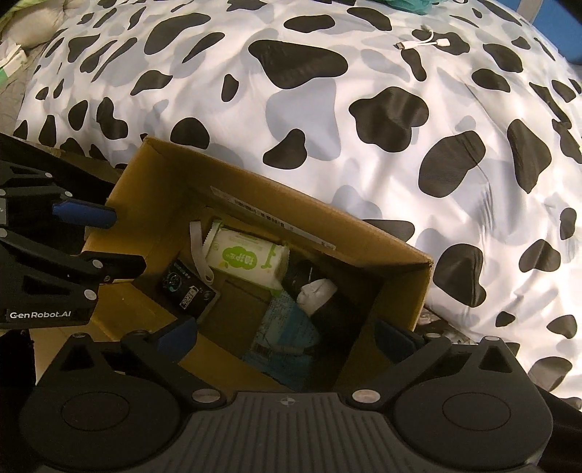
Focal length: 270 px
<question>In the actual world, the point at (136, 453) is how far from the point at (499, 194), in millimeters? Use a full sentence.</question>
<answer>The real-world distance between the point at (136, 453) and the point at (499, 194) is approximately 274 mm.</answer>
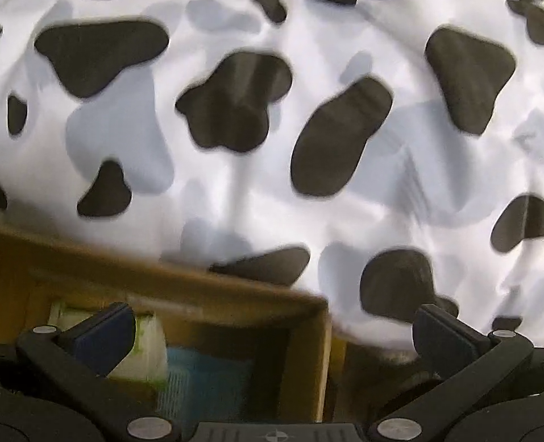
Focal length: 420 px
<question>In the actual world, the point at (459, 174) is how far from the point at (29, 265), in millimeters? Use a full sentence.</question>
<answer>The real-world distance between the point at (459, 174) and the point at (29, 265) is approximately 274 mm.</answer>
